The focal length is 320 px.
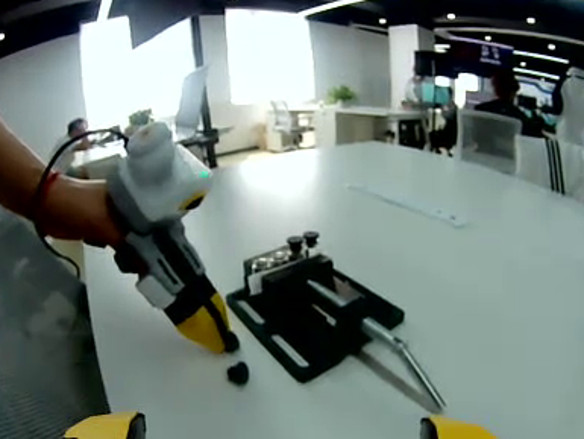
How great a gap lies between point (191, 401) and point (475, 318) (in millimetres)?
306

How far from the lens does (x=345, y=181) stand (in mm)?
797

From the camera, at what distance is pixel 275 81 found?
479.1cm

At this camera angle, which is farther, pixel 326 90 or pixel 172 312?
pixel 326 90

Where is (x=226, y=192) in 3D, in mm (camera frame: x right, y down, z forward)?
(-153, -66, 755)

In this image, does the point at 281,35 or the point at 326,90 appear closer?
the point at 281,35

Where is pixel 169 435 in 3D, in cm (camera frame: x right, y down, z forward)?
(-9.4, 16.4, 19.5)

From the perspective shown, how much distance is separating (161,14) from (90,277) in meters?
0.976

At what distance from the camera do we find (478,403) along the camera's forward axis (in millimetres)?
207

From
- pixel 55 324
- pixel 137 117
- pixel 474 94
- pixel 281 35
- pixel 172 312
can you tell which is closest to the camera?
pixel 172 312

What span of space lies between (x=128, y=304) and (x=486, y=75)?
2921mm

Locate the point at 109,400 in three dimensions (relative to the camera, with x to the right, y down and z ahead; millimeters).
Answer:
(-163, 157, 221)

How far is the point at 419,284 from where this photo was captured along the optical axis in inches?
14.79

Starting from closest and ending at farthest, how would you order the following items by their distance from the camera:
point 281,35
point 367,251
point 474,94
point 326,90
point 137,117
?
point 367,251
point 474,94
point 137,117
point 281,35
point 326,90

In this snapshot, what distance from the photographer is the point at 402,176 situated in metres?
0.842

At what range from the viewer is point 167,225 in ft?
0.896

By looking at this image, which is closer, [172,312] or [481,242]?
[172,312]

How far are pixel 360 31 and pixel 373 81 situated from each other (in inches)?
40.09

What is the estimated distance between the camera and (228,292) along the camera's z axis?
0.378 m

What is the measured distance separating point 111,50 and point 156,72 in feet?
2.486

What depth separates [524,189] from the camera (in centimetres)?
79.0

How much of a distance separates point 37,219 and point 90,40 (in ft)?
15.393

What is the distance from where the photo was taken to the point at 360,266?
0.424m
